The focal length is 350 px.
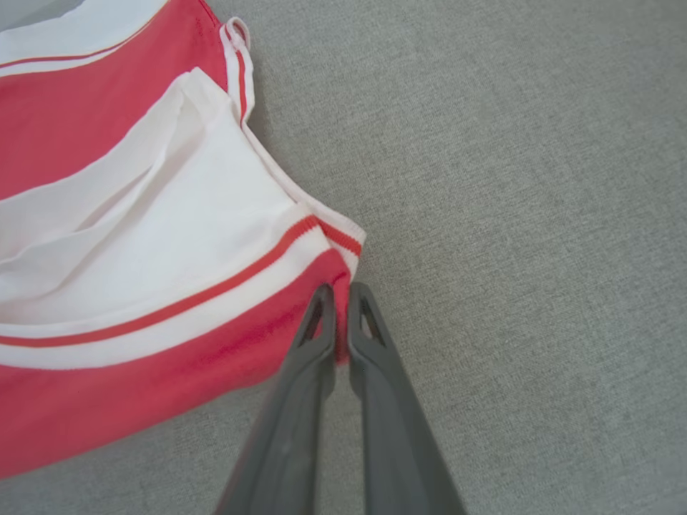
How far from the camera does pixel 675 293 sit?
133 millimetres

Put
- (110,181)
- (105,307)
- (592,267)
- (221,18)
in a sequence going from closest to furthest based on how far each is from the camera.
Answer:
(592,267) → (105,307) → (110,181) → (221,18)

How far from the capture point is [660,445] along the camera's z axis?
0.391 ft

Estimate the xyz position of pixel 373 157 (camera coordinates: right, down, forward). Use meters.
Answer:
(0.014, -0.047, 0.169)

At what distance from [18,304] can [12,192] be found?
0.069 m

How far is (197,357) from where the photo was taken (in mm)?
150

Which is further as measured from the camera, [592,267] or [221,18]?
[221,18]

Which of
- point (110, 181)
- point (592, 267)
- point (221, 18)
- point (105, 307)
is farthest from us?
point (221, 18)

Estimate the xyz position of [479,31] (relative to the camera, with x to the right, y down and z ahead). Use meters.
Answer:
(0.072, -0.119, 0.188)

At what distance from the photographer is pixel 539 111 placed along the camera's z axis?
166mm

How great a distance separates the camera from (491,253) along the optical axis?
0.482 ft

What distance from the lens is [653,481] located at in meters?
0.116

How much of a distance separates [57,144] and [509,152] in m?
0.243

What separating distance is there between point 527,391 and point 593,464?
0.035 m

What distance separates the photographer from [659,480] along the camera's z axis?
0.381ft

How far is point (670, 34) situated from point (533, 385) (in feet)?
0.649

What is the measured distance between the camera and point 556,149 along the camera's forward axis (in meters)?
0.159

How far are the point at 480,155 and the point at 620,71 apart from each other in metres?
0.087

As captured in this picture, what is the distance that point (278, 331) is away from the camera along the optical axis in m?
0.143

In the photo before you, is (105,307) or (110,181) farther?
(110,181)

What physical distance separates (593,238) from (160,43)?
0.250 metres

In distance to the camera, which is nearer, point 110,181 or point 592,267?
point 592,267

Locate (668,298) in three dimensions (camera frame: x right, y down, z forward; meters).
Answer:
(0.131, 0.016, 0.133)
